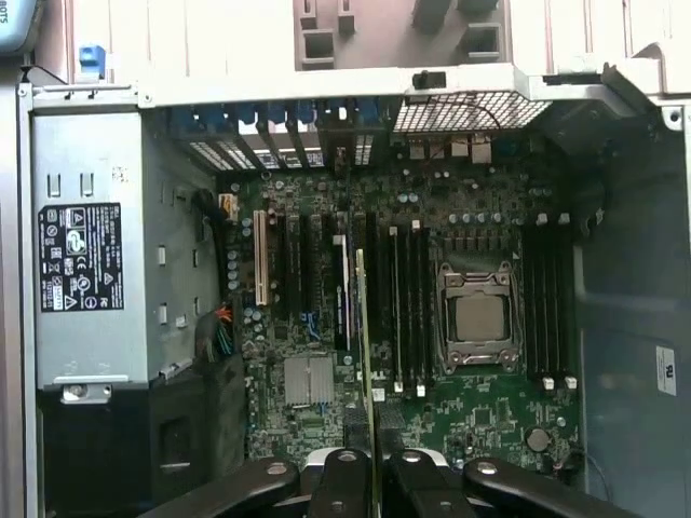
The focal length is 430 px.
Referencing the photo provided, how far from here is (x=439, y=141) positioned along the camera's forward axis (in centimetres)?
38.3

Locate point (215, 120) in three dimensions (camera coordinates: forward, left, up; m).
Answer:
(0.287, 0.086, 0.098)

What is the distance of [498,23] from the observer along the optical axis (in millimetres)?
416

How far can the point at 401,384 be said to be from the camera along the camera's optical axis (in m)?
0.377

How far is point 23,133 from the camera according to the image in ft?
0.827

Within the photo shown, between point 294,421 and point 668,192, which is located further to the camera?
point 294,421

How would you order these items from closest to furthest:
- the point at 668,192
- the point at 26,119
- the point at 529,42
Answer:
the point at 26,119 → the point at 668,192 → the point at 529,42

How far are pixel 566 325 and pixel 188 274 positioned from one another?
1.102ft

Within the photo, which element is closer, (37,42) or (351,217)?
(351,217)

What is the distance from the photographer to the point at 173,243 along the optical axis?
300mm

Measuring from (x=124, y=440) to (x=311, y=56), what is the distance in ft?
1.141

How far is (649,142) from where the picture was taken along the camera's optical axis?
0.950 ft

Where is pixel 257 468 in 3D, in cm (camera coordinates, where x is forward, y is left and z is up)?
(10.3, 2.1, -4.9)

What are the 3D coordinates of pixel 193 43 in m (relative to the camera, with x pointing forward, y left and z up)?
(0.423, 0.149, 0.221)

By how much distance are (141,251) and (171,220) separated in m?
0.047

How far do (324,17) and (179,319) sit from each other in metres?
0.317

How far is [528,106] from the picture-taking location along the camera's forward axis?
12.34 inches

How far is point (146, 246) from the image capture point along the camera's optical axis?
0.850 ft

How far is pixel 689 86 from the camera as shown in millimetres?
248

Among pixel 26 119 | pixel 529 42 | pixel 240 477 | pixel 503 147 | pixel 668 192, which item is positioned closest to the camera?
pixel 240 477

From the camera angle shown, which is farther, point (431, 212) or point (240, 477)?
point (431, 212)

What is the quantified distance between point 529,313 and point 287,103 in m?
0.283

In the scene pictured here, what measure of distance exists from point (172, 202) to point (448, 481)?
262mm
